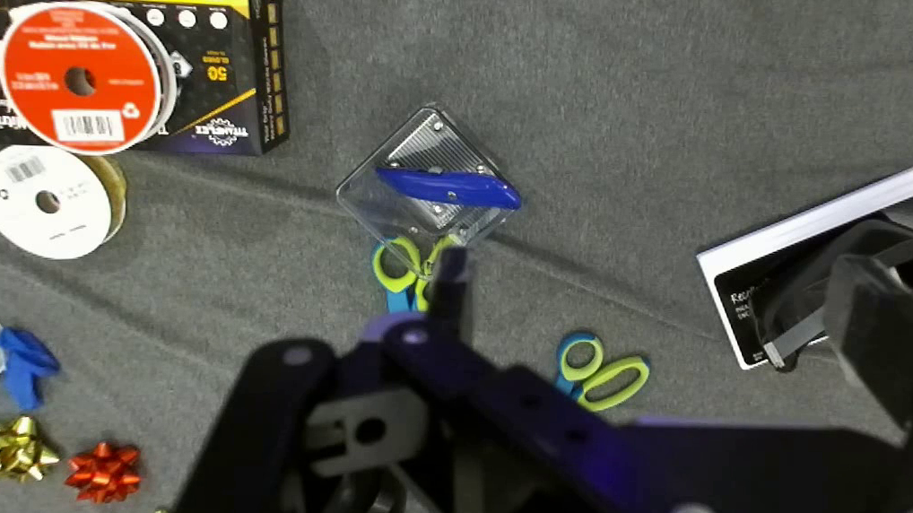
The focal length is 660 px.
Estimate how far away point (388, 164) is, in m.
0.540
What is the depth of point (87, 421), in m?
0.625
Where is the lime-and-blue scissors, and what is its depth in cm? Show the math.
Location: (577, 378)
Opposite edges: (557, 355), (636, 393)
Apparent size = sqrt((636 - 557)^2 + (393 - 355)^2) = 88 px
True size: about 8.4 cm
Distance = focal length * true size / apparent size = 660 * 8.4 / 88 = 63.0 cm
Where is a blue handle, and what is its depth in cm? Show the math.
Location: (461, 188)
Opposite edges: (381, 179), (518, 194)
Apparent size = sqrt((518 - 381)^2 + (194 - 179)^2) = 138 px
True size: about 11.3 cm
Distance = focal length * true size / apparent size = 660 * 11.3 / 138 = 54.0 cm
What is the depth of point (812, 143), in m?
0.543
